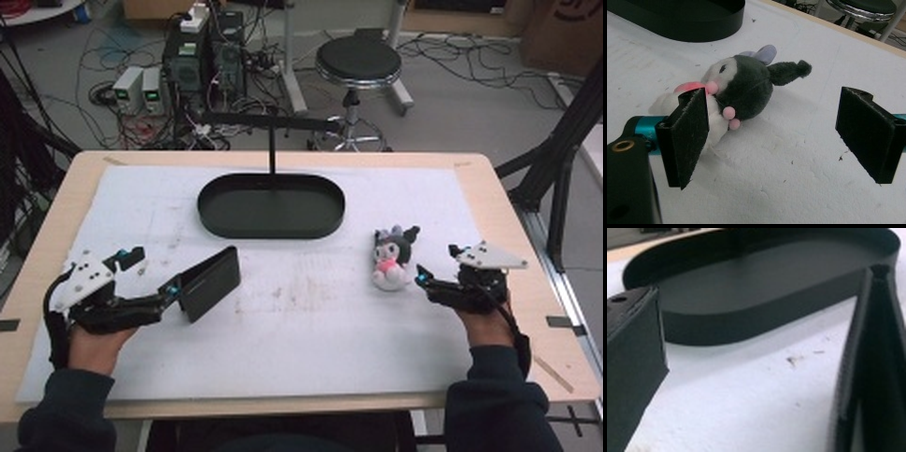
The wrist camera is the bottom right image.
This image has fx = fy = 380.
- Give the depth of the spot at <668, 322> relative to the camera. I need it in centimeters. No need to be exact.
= 29
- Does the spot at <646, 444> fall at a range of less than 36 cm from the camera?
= Yes.
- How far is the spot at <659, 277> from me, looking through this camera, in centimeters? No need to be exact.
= 39
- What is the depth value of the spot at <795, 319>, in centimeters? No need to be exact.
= 32
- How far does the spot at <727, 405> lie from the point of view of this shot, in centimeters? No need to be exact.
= 25
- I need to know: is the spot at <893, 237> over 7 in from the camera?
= Yes.
